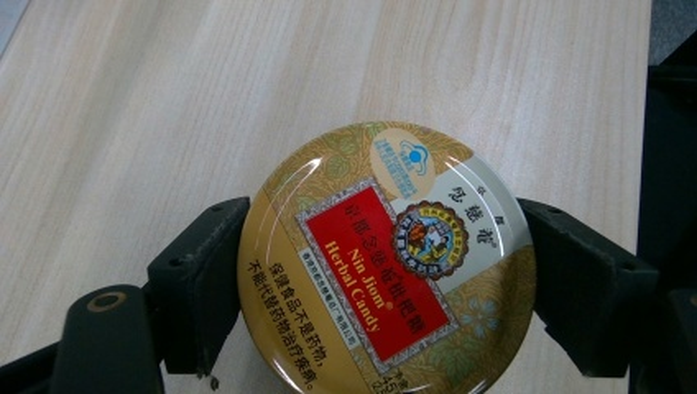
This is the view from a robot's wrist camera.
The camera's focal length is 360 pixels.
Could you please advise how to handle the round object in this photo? Grip it gently by its sides and keep it level so that the lid stays on and it isn't dented.
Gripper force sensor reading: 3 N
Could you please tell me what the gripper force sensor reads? The gripper force sensor reads 3 N.
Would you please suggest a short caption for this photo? Gripper with a herbal candy tin
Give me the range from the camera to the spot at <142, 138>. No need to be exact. 121 mm.
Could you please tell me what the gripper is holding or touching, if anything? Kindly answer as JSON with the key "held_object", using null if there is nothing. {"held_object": "round candy tin"}
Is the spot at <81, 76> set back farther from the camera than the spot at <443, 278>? Yes.
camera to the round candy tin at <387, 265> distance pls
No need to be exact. That's 76 mm.
